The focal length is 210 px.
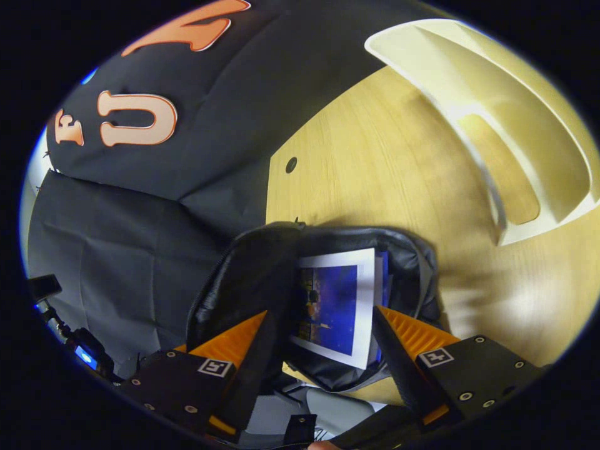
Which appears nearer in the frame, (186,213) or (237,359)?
(237,359)

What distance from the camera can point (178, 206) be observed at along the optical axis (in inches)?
33.12

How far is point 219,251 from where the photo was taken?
906mm

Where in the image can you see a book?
(336, 306)

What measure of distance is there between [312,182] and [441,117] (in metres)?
0.324

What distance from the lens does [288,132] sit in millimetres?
594

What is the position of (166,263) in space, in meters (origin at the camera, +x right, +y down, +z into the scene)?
(-0.607, 0.190, 0.750)

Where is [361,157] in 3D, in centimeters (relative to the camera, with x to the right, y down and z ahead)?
(11.4, -14.6, 34.8)

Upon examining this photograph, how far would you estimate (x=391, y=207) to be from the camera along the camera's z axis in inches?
10.90

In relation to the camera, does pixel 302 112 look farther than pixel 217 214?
No

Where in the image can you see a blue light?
(80, 354)

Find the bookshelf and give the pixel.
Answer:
(505, 125)

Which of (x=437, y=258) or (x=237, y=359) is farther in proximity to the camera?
(x=437, y=258)

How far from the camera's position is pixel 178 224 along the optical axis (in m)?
0.825

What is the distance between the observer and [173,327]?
0.677m

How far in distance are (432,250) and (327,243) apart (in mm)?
167

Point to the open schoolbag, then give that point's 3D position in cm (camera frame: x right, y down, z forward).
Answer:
(405, 262), at (12.1, 4.9, 20.6)

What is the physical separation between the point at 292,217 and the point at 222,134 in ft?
1.272

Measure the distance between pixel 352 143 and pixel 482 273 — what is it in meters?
0.353

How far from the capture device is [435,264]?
18.5cm

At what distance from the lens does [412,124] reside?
0.857 ft
